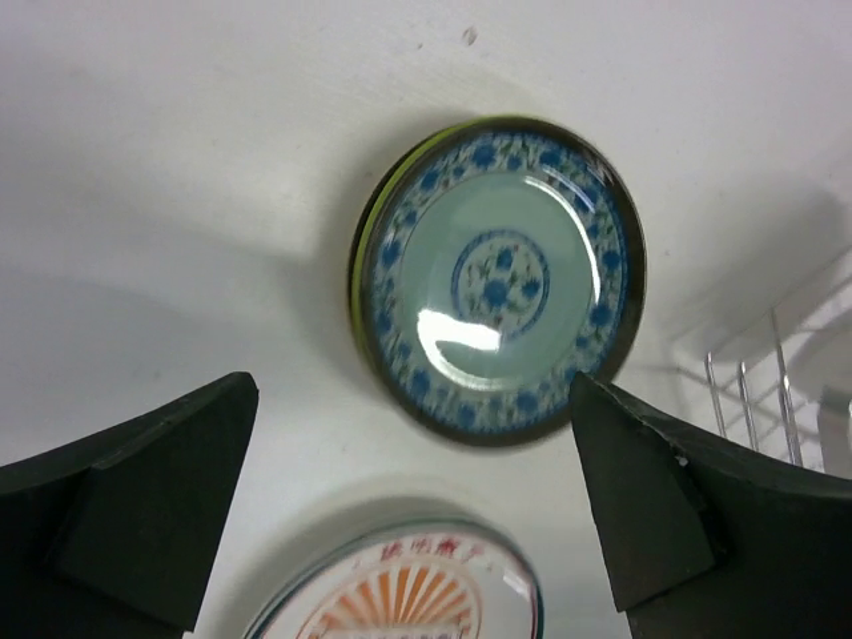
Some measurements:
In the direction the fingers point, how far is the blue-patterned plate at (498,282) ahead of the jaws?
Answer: 86 millimetres or so.
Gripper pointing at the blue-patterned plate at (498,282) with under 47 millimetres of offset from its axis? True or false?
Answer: False.
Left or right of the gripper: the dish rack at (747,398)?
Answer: Looks like right.
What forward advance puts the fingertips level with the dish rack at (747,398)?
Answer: About 114 millimetres.
